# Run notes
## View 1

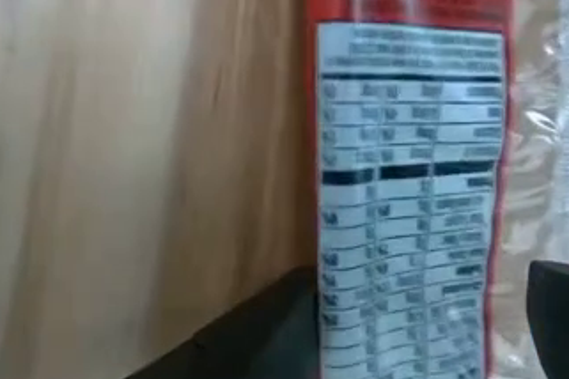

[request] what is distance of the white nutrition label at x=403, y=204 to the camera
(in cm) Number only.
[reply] 10.6
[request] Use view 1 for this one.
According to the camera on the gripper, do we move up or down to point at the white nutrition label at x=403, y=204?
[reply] up
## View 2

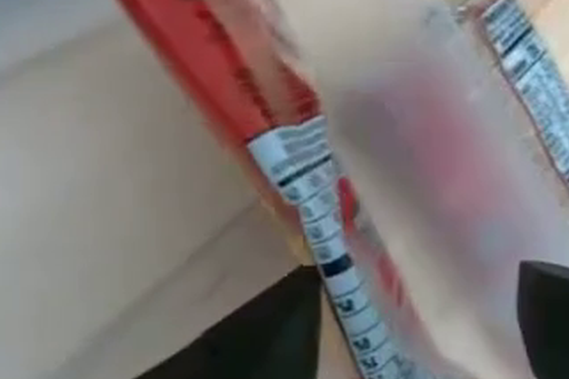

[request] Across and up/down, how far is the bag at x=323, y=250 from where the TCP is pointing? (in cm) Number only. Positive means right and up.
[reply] (-1.7, +1.4)
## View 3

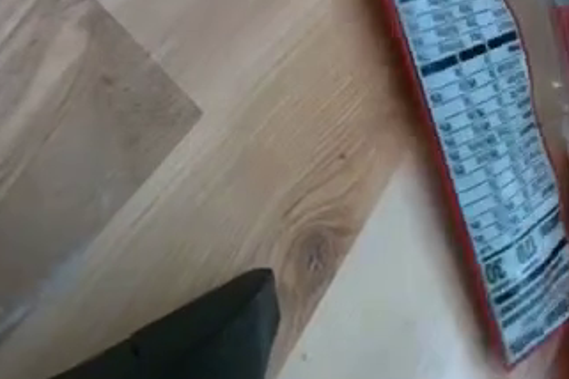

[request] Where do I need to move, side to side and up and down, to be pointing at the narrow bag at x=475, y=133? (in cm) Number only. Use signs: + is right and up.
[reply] (+1.7, +2.0)
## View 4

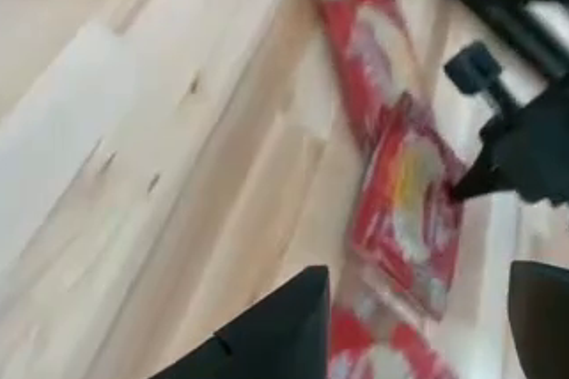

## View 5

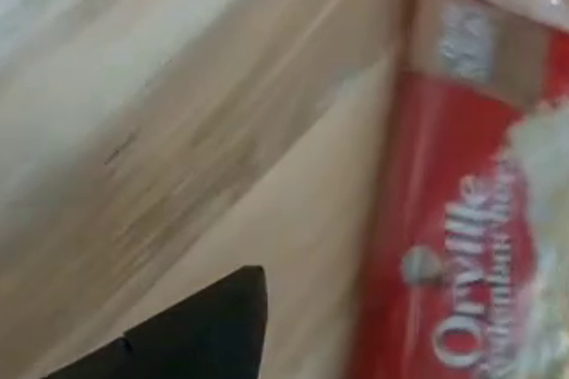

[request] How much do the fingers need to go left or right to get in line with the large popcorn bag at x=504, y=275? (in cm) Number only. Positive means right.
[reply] +2.9
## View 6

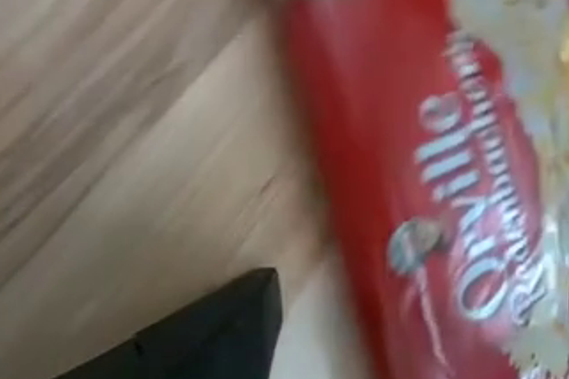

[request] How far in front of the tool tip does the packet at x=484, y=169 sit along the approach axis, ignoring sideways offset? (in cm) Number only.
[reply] 2.3
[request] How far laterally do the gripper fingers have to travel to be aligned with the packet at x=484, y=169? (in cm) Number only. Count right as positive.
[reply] +1.6
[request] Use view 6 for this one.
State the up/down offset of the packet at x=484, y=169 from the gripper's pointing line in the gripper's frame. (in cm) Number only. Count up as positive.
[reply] +1.7
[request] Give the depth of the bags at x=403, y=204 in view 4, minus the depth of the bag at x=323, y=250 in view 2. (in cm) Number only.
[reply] 37.2
